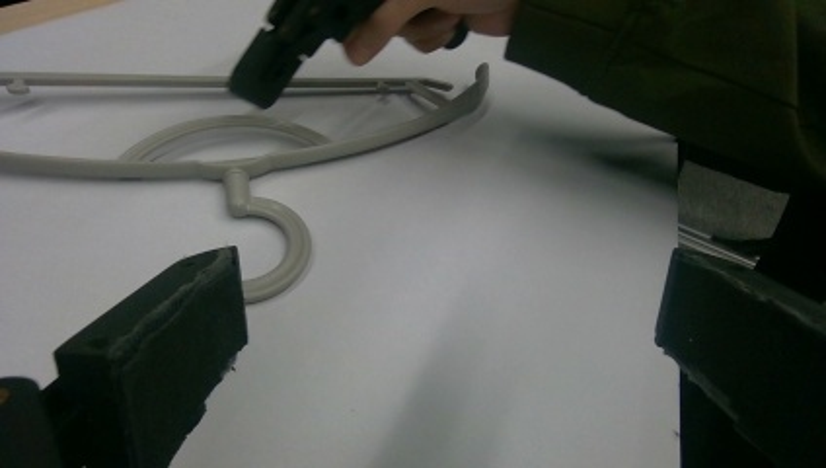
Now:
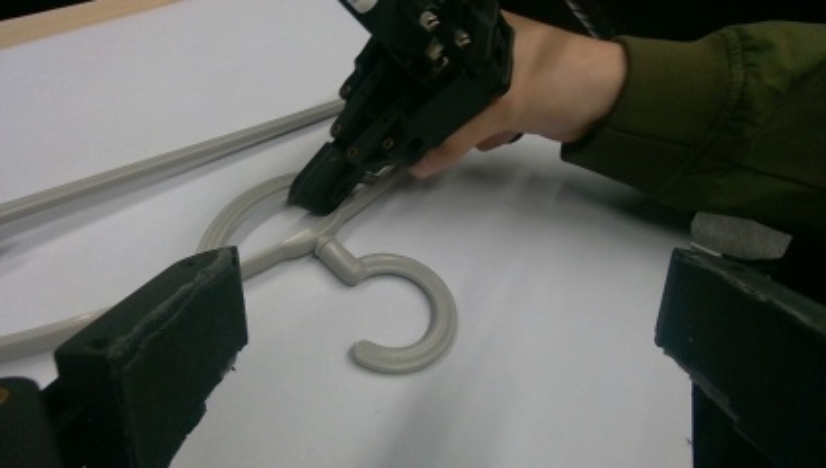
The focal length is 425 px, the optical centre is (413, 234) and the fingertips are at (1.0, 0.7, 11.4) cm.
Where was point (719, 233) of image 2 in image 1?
[706, 215]
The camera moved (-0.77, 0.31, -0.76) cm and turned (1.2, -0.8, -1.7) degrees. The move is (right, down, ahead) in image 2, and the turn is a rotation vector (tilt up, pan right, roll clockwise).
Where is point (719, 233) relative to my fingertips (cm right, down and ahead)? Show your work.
In image 1: (706, 215)
Lens distortion: small
With the camera's turn undone = (706, 215) rotated by (-1.2, 0.8, 1.7) degrees = (715, 233)
Parallax in x = 715 - 719 = -4 px, too small to triangulate
Depth by eye ~ 29.0 cm
Right of the camera ~ 21.2 cm
Down from the camera ~ -0.1 cm
From the fingertips = (right, down, depth) - fingertips = (21.2, -0.1, 29.0) - (1.0, 0.7, 11.4) = (20.2, -0.8, 17.6) cm
Would closing now pinch that exact spot? no
